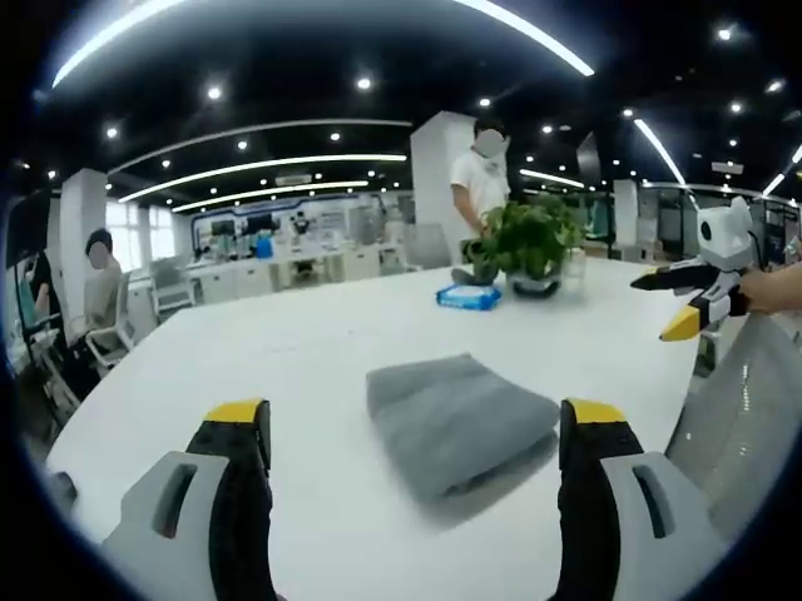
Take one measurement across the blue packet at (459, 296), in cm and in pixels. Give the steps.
Physical span ≈ 17.8 cm
Edges: (436, 296), (499, 298)
Span in pixels = √((499 − 436)² + (298 − 296)²) = 63 px
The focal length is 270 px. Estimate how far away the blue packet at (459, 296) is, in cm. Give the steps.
Distance from the camera = focal length × physical span ÷ span in pixels = 270 × 17.8 ÷ 63 = 76.3 cm
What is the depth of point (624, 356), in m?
0.364
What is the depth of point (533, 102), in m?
3.066
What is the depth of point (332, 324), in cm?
65.3
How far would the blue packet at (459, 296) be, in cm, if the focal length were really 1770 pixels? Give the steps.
Distance from the camera = focal length × physical span ÷ span in pixels = 1770 × 17.8 ÷ 63 = 500.1 cm
